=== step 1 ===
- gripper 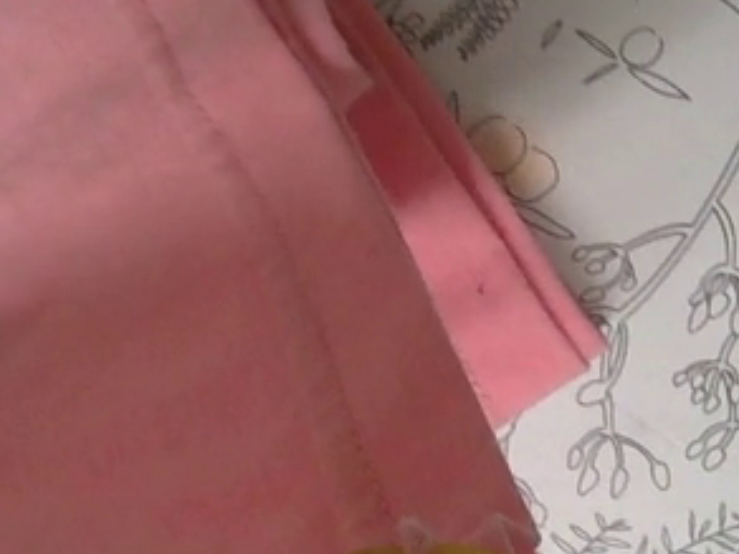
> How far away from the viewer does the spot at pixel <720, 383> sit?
It's roughly 17.1cm from the lens.
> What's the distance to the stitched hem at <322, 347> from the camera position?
I'd say 15.6cm.
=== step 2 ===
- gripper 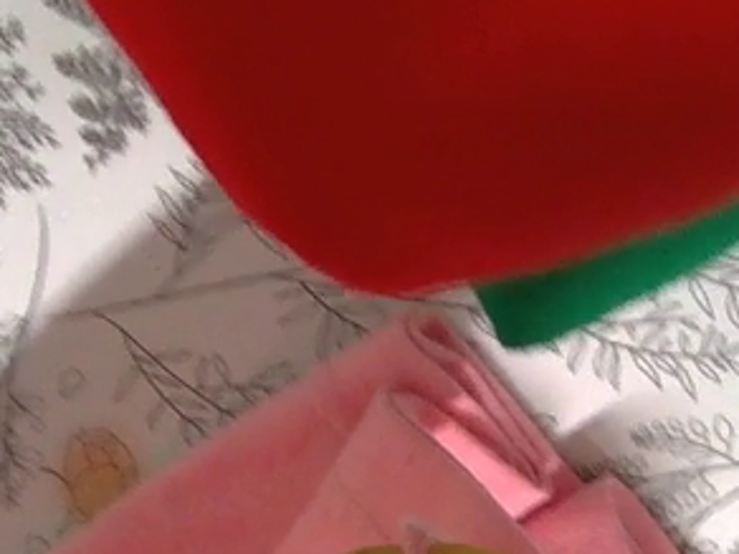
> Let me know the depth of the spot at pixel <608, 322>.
Close to 17.0cm.
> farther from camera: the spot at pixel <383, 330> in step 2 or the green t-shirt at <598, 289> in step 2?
The spot at pixel <383, 330> in step 2 is more distant.
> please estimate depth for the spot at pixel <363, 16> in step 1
It's about 16.3cm away.
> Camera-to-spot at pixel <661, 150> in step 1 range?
Depth: 16.4cm.
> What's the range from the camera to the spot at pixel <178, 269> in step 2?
Roughly 18.8cm.
